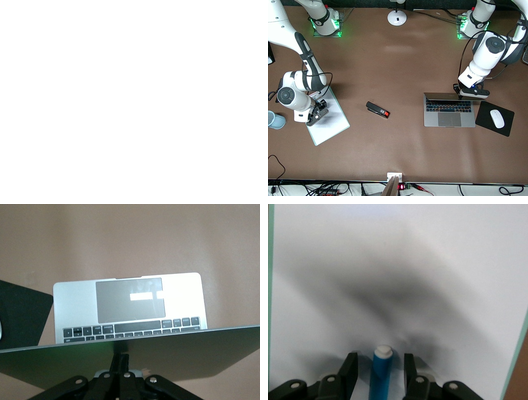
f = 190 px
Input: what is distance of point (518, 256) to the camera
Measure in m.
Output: 0.148 m.
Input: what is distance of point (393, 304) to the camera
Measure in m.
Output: 0.156 m.
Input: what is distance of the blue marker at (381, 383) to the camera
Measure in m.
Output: 0.157 m.
